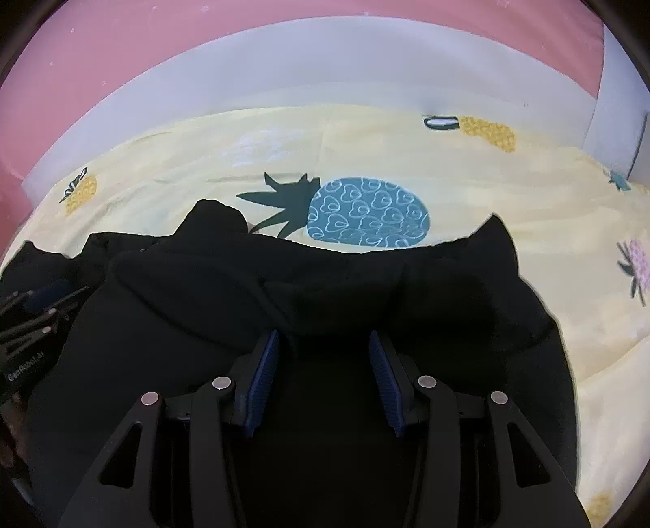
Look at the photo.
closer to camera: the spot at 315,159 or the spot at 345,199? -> The spot at 345,199.
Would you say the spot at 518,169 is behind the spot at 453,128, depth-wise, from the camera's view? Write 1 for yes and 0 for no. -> 0
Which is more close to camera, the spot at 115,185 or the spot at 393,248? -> The spot at 393,248.
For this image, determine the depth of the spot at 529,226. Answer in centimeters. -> Approximately 18.9 cm.
